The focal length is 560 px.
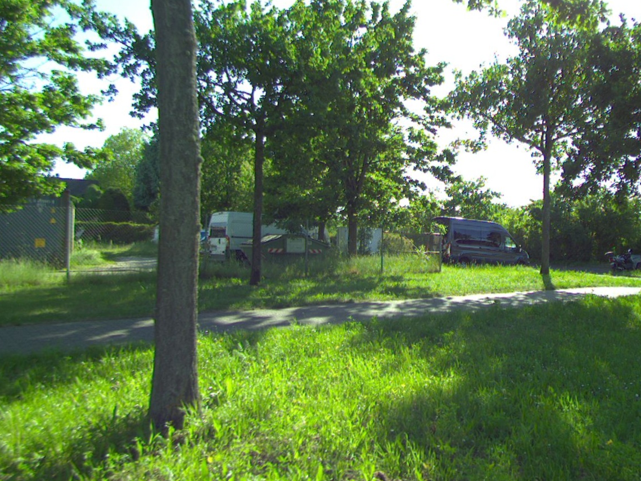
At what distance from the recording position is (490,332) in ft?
26.1

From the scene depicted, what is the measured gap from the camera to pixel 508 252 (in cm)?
2839

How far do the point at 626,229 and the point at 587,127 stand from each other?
94.3 ft

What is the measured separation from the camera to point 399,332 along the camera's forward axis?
746 centimetres

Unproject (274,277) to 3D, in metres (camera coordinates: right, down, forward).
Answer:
(-1.20, 0.95, 14.88)

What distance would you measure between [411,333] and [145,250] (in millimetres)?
36310

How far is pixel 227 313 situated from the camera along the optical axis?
363 inches

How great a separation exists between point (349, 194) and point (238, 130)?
8.02 meters

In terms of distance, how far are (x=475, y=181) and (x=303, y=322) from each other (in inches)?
1631

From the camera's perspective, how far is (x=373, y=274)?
17.1m

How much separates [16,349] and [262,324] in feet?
10.4

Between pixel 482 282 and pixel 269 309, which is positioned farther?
pixel 482 282

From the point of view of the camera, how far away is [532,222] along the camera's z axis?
44645 mm

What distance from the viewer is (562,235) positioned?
136 feet

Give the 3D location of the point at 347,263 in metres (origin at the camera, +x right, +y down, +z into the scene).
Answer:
(0.94, 0.73, 18.68)

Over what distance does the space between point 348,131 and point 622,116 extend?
662 centimetres

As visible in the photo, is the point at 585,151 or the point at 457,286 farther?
the point at 457,286

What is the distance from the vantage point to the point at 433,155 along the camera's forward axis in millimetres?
20152

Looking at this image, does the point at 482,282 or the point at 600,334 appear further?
the point at 482,282

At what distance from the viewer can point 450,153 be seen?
2009cm

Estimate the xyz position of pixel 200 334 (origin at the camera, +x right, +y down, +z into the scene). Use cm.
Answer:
(-141, 108, 676)

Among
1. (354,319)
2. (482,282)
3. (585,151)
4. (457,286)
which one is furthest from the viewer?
(482,282)

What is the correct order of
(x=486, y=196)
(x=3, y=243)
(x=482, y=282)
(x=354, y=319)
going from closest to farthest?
(x=354, y=319)
(x=482, y=282)
(x=3, y=243)
(x=486, y=196)
